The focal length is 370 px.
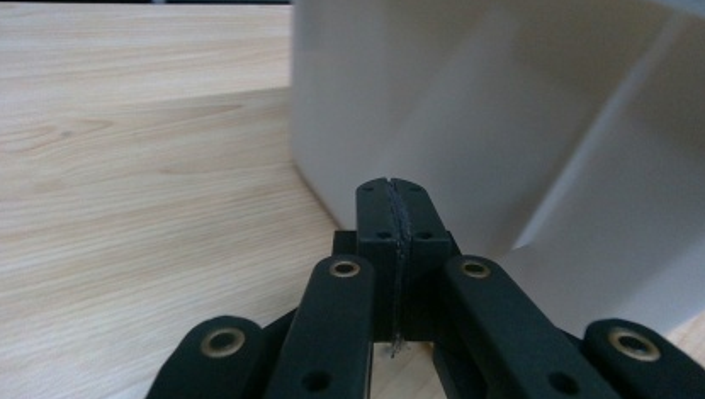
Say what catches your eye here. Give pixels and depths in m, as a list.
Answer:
- white wall [468, 123]: 0.085 m

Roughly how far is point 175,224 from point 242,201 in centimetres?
3.1

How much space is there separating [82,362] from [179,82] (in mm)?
189

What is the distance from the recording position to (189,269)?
0.14 m

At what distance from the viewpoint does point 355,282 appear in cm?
6.8

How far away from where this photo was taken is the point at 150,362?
0.12 meters

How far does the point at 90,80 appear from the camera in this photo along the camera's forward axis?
0.23 metres

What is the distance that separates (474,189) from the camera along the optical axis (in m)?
0.09

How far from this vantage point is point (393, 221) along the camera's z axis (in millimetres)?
84

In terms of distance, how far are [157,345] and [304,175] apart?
0.10 meters

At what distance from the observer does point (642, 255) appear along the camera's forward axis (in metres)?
0.07

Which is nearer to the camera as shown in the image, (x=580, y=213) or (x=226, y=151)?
(x=580, y=213)

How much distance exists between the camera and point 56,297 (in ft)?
0.42

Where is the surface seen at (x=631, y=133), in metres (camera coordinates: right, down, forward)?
(0.048, -0.011, 0.063)

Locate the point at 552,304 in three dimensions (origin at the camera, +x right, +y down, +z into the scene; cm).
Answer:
(4.7, 2.5, 8.6)

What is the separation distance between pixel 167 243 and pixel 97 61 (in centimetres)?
18.1

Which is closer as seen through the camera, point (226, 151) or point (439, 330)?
point (439, 330)

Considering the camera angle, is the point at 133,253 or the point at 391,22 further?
the point at 133,253
